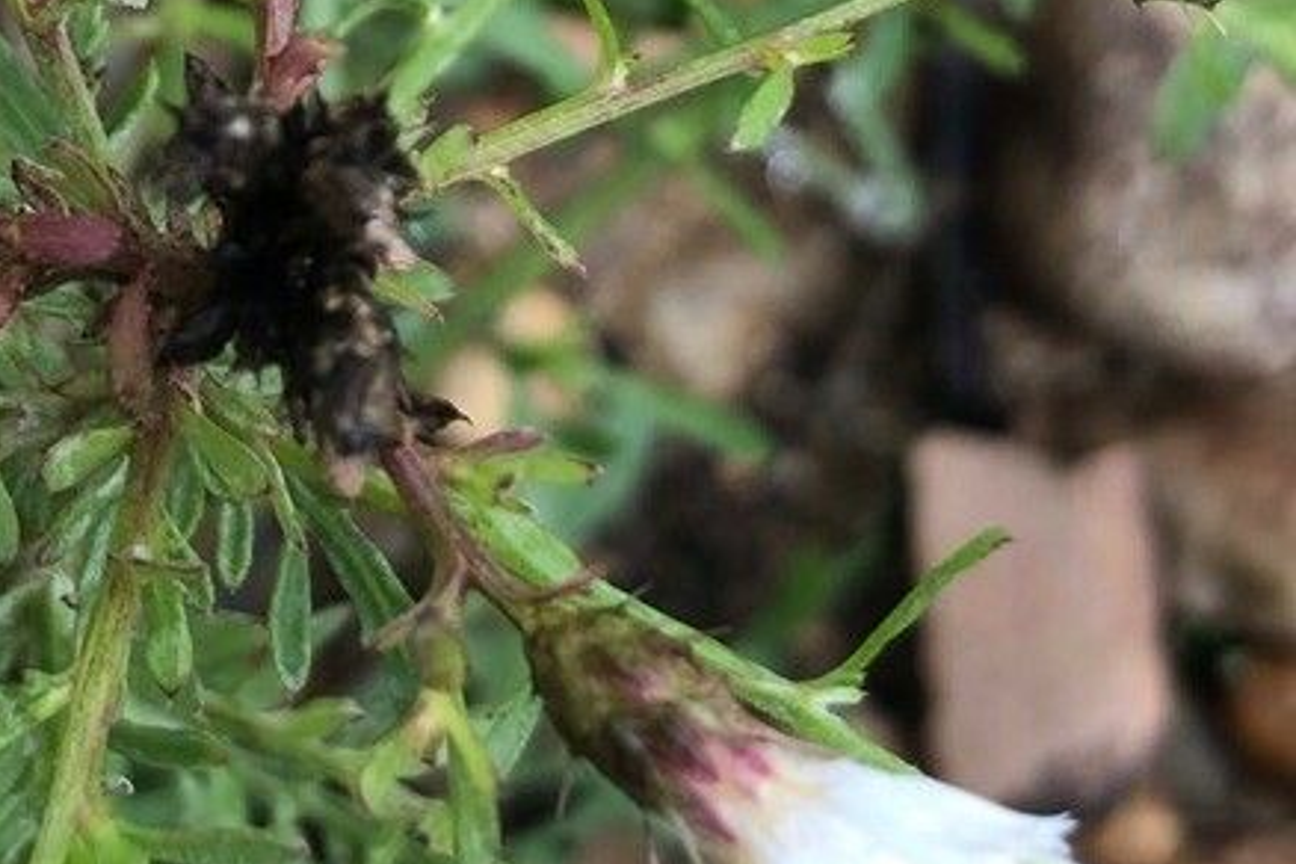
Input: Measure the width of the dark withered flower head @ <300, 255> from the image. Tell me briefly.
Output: 0.010m wide.
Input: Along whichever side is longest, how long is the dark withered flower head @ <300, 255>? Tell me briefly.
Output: Roughly 0.019m.
